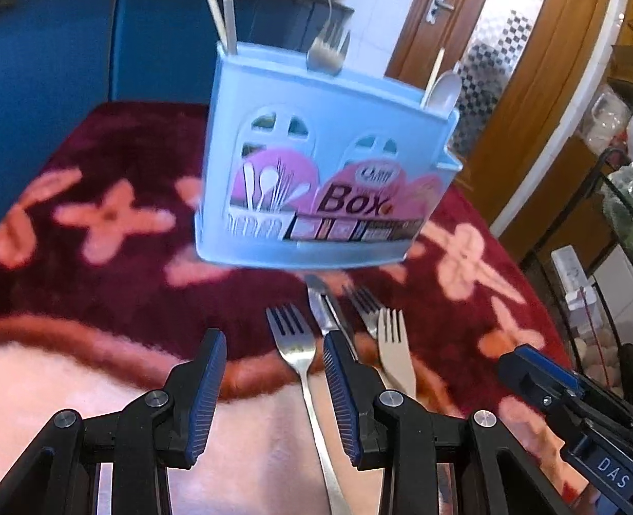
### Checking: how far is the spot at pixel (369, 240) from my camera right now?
24.6 centimetres

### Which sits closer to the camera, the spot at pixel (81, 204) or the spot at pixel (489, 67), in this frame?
the spot at pixel (81, 204)

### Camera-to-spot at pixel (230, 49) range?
15.8 centimetres

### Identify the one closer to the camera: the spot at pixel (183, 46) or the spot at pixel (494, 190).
the spot at pixel (183, 46)

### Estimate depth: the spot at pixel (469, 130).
136.3 centimetres

